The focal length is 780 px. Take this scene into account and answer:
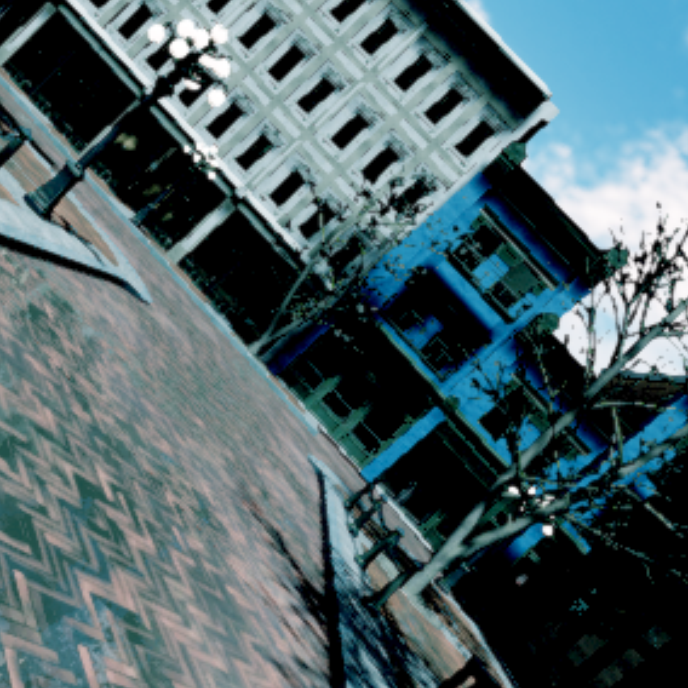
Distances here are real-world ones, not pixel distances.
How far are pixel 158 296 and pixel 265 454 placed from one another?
18.5ft

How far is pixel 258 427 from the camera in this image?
14724 mm

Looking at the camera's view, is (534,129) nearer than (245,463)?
No

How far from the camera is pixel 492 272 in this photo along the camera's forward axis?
28.2 m

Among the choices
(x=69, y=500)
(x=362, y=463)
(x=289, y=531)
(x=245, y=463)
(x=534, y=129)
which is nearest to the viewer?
(x=69, y=500)

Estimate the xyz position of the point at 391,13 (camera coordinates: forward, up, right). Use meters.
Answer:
(28.40, 11.77, 1.49)

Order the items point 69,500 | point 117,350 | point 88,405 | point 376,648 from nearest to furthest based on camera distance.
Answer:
1. point 69,500
2. point 88,405
3. point 376,648
4. point 117,350

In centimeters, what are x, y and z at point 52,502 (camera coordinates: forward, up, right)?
(442, -95, -175)

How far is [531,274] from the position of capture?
28383 millimetres

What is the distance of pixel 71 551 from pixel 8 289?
3684 millimetres

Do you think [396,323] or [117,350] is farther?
[396,323]

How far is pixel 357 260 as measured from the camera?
1117 inches

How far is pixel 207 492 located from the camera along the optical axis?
7737mm

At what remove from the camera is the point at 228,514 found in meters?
7.85

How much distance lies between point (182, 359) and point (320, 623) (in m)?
6.36

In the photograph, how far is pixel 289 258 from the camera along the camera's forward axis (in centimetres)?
2803

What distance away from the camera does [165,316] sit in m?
15.5

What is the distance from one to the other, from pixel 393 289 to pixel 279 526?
62.5ft

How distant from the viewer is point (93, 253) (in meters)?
12.3

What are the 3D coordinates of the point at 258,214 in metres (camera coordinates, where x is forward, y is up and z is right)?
(27.87, 4.66, -3.23)

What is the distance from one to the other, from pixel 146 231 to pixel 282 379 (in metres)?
7.43

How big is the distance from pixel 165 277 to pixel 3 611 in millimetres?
19498

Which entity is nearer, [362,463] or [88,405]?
[88,405]
